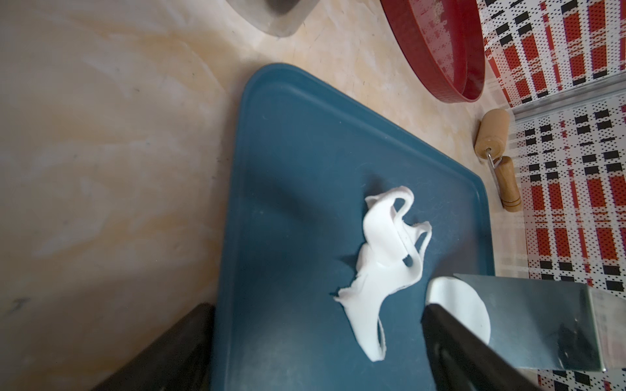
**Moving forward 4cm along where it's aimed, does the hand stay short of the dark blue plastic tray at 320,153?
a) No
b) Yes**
b

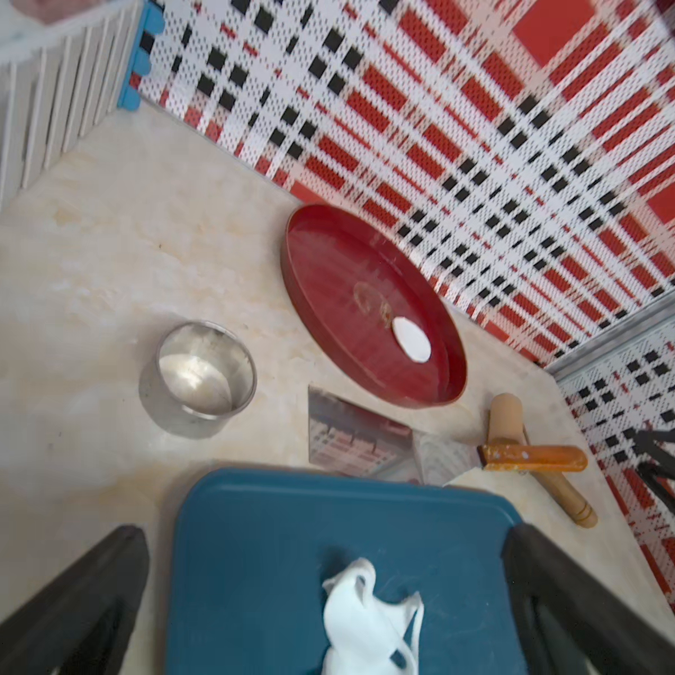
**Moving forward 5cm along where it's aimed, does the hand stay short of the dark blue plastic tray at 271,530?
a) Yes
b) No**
a

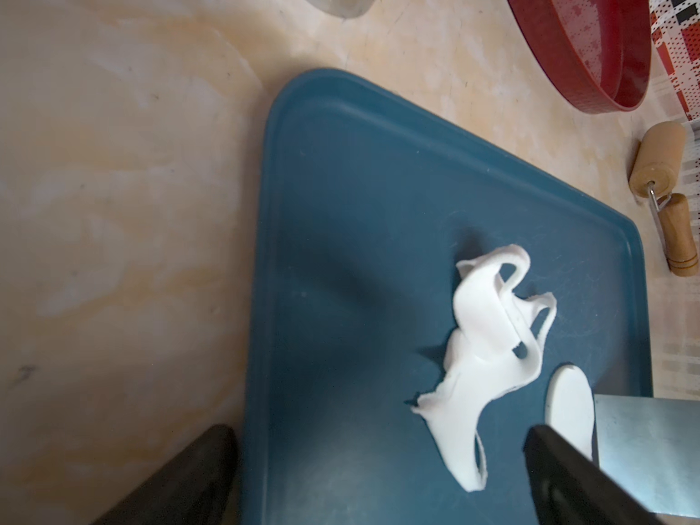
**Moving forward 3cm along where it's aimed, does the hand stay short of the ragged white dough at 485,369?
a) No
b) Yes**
b

